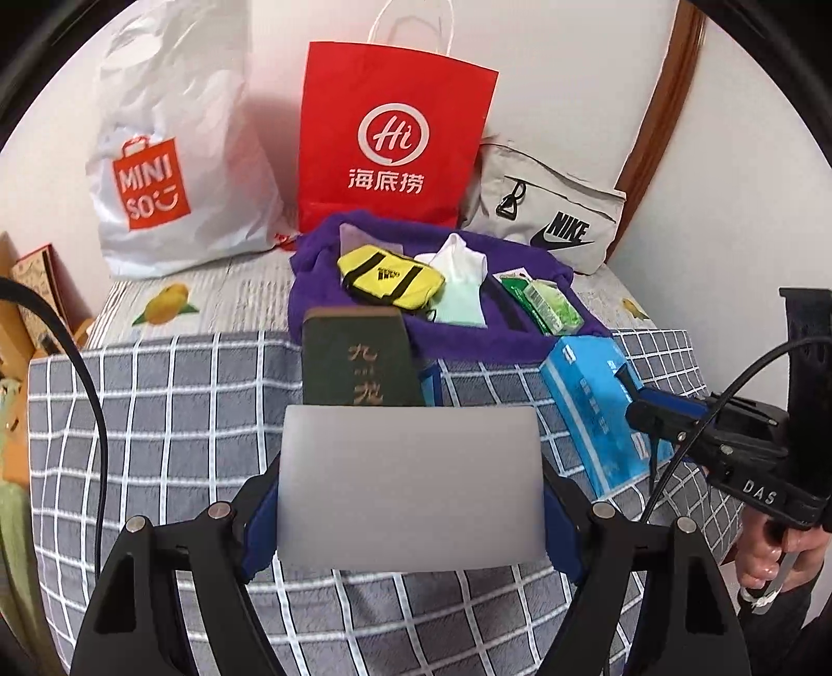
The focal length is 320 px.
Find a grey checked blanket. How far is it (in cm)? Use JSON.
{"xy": [172, 416], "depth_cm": 20.7}
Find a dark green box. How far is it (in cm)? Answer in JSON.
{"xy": [359, 359], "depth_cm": 21.4}
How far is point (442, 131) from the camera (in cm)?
32.0
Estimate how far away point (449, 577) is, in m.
0.19
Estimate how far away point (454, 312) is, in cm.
32.8
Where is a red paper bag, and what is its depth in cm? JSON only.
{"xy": [390, 145], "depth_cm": 32.7}
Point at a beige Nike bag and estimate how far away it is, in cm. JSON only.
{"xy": [551, 223], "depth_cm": 43.6}
